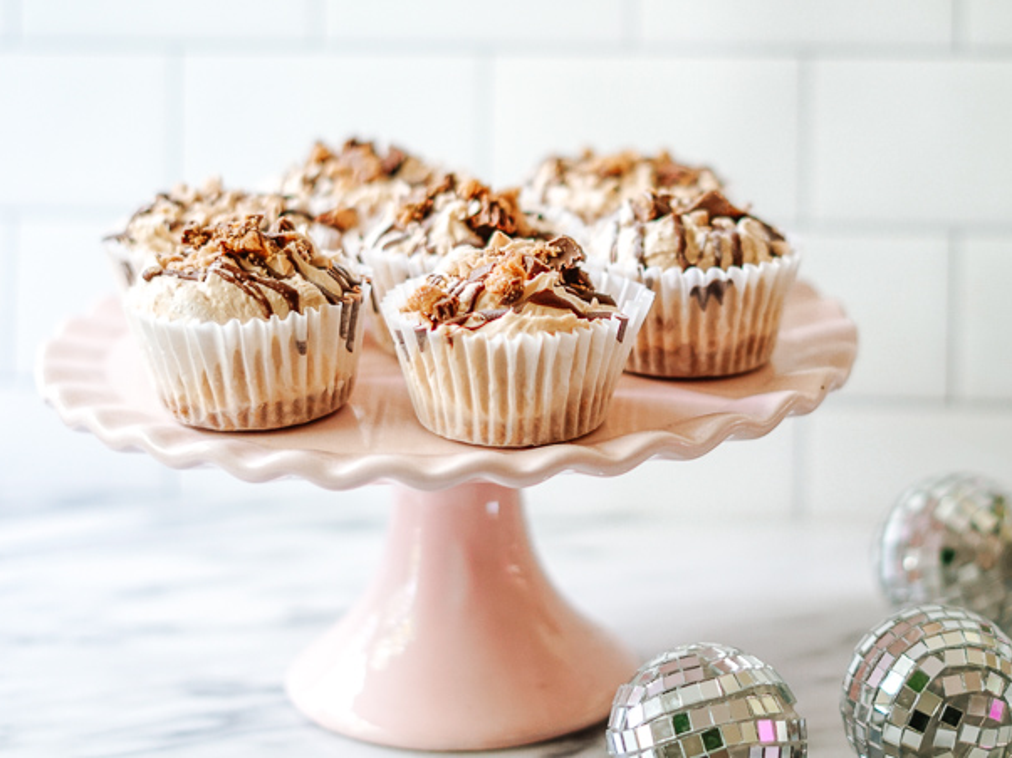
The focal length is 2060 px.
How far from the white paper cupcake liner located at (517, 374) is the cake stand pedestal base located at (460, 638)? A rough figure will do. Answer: 100 mm
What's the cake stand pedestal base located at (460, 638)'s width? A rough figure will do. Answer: 98 mm
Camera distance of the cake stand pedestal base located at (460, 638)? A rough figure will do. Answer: 604 mm
